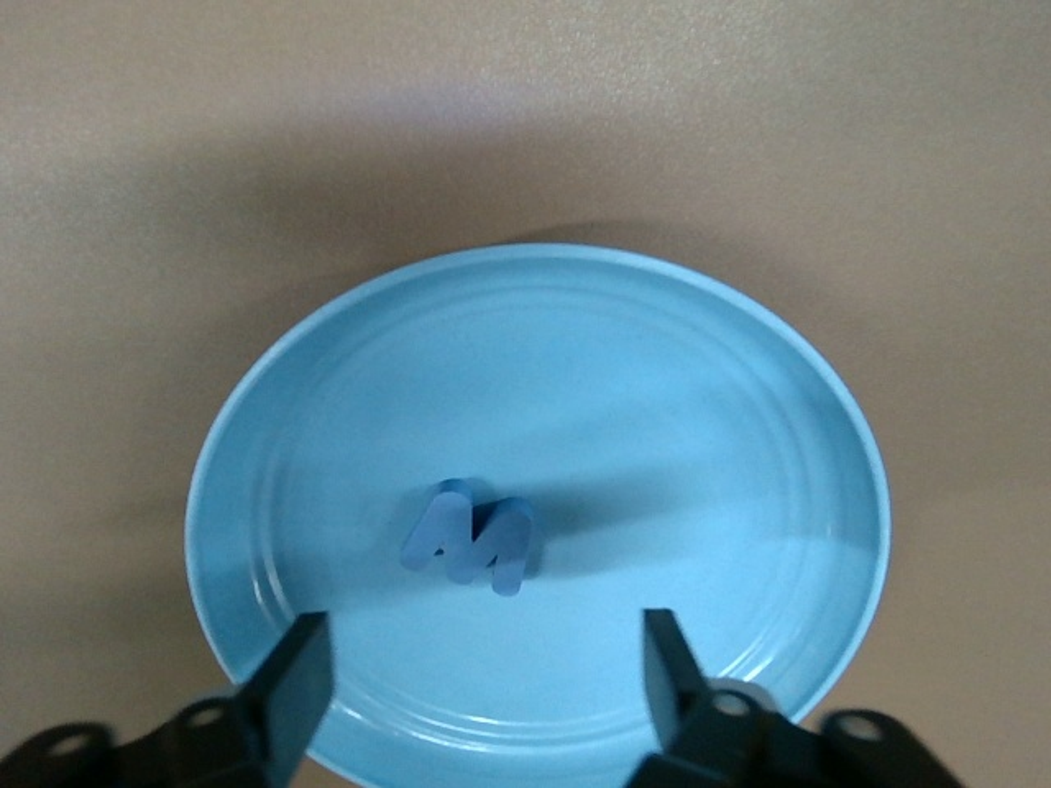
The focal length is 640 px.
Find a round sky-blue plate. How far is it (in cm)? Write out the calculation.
Position in the image: (542, 394)
Opposite edges: (186, 516), (889, 516)
Apparent size = 889 − 186 = 703 px
Actual size ≈ 18.9 cm
Distance from the camera = focal length × actual size ÷ apparent size = 640 × 18.9 ÷ 703 = 17.2 cm
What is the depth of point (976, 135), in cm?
15.8
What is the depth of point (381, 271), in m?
0.168
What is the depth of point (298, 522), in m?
0.190
